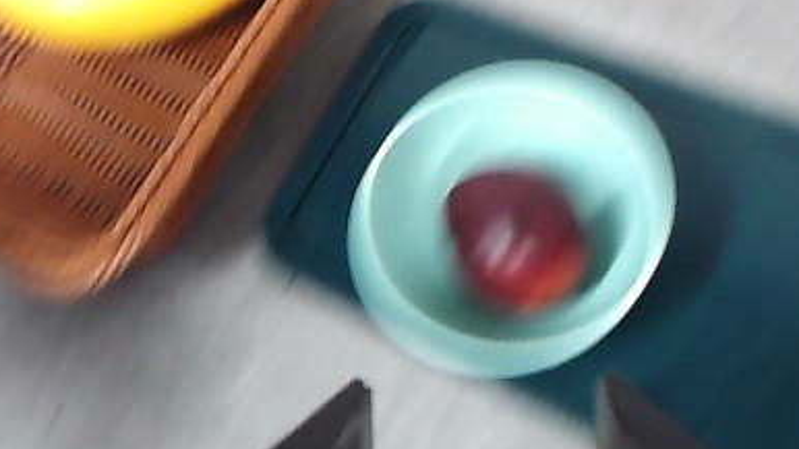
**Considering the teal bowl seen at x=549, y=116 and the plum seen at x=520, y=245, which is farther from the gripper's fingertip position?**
The teal bowl

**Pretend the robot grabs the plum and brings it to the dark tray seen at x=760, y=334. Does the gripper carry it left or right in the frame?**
Right

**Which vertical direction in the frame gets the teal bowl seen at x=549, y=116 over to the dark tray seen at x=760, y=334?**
Down

